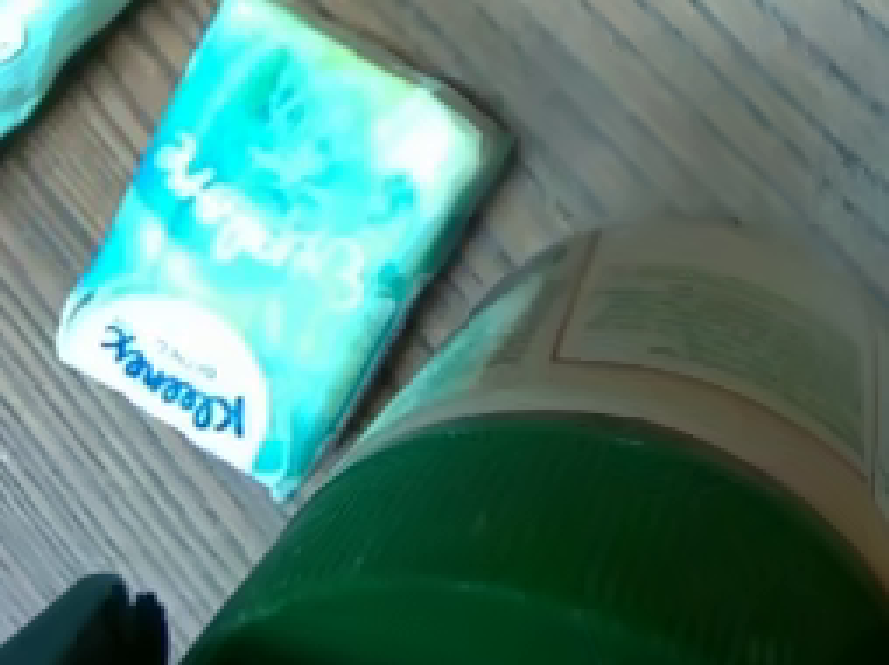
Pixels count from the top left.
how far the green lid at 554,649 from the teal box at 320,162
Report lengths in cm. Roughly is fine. 13 centimetres
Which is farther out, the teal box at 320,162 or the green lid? the teal box
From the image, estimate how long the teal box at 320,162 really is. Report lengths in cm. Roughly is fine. 7 centimetres
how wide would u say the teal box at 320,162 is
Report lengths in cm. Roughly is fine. 5 centimetres
